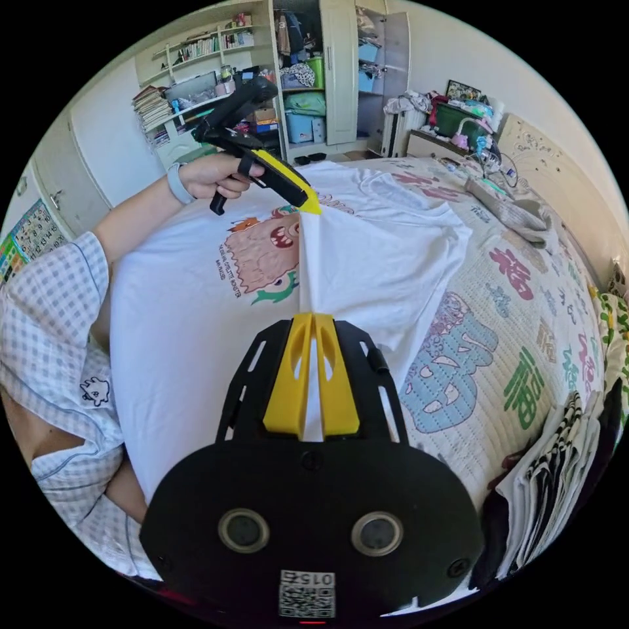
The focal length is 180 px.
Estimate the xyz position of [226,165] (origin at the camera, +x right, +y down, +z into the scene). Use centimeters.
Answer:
(-10.9, -18.9, 16.4)

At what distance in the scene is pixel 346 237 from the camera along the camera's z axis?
0.237 metres

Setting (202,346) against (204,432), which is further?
(202,346)

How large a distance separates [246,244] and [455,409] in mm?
345

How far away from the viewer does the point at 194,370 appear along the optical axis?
6.96 inches

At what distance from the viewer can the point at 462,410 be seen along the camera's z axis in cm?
13.9

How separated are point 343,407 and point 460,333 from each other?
194 mm

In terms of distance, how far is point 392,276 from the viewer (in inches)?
8.48

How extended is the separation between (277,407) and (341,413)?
2.4 cm

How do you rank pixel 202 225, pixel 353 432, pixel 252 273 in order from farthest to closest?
pixel 202 225
pixel 252 273
pixel 353 432

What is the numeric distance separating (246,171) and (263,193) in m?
0.201

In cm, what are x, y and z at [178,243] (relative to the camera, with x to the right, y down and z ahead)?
(-25.9, -14.4, 27.6)

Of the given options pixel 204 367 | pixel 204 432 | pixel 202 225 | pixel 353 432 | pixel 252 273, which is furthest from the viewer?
pixel 202 225

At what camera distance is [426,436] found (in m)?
0.134

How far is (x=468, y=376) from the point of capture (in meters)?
0.153

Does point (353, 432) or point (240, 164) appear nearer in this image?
point (353, 432)

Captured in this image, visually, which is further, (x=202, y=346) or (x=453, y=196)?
(x=453, y=196)

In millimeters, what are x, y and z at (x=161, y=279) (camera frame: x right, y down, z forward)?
(-254, -66, 238)

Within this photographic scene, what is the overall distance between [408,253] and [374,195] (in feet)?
0.576

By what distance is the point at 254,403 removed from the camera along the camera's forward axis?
2.55 inches

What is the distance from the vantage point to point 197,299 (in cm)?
21.7

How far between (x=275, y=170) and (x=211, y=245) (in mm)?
164

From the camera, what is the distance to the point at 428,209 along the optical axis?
0.292 meters
